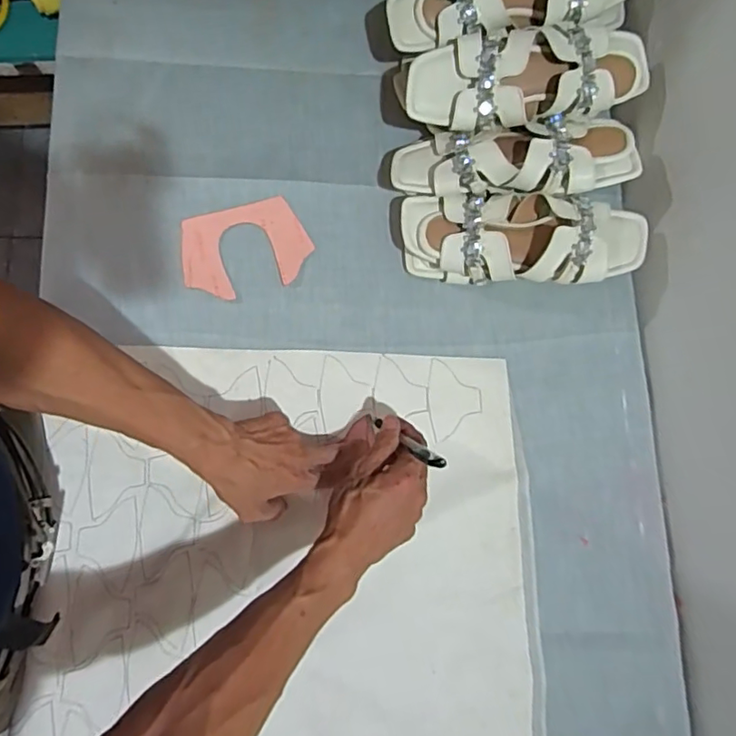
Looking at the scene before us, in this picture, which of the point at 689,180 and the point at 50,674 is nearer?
the point at 50,674

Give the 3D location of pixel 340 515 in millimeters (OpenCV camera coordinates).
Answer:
(-26, 124, 506)

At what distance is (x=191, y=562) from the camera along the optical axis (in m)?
0.598

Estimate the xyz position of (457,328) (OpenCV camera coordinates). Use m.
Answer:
(0.100, -0.047, 0.674)

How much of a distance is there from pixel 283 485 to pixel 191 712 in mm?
211

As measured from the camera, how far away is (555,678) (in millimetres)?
679

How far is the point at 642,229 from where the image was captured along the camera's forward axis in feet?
2.094

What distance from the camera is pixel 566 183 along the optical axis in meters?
0.611

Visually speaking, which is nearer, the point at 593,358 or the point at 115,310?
the point at 115,310

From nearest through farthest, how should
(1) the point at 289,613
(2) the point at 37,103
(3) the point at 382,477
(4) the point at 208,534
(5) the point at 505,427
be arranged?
1. (1) the point at 289,613
2. (3) the point at 382,477
3. (4) the point at 208,534
4. (5) the point at 505,427
5. (2) the point at 37,103

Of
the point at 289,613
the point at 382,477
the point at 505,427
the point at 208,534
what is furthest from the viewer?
the point at 505,427

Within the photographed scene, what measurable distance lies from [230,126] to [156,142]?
3.55 inches

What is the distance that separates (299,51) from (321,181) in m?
0.176

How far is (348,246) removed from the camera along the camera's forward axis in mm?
669

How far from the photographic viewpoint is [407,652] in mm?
629

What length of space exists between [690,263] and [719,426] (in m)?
0.182

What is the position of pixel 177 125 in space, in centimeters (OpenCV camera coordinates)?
(-22.9, -29.0, 64.1)

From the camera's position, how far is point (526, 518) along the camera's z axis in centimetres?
65.7

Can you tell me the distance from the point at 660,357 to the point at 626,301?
0.243ft

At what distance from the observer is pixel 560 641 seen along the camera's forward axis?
66.9cm

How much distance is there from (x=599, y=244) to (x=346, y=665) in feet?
1.649

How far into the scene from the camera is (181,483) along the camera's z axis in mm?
608

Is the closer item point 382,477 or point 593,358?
point 382,477
